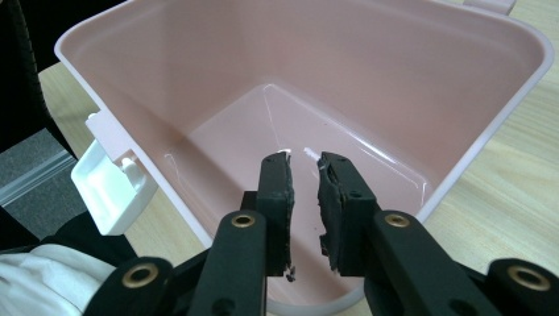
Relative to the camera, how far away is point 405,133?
0.218 meters

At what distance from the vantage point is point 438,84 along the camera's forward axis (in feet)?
0.559

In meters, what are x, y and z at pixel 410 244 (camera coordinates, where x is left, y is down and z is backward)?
(-0.028, 0.019, -0.061)

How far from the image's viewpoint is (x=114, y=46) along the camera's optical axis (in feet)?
0.639

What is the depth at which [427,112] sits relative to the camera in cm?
18.9

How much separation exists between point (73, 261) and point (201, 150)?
0.160 metres

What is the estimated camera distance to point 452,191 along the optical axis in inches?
8.55

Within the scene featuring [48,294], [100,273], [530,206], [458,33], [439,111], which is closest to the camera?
[458,33]

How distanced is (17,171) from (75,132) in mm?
1033

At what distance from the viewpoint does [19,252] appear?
281 millimetres

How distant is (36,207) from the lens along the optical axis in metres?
0.950

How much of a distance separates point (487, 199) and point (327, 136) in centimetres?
13.2

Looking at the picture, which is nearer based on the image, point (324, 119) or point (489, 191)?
point (489, 191)

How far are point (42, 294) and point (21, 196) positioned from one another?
40.66 inches

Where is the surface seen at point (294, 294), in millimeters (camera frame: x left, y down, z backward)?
(-10, 90, -189)

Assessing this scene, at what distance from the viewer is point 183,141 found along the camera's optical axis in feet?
0.916

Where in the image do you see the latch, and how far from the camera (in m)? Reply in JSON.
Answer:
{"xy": [112, 184], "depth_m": 0.128}

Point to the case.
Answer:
[463,163]

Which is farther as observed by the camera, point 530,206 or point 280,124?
point 280,124
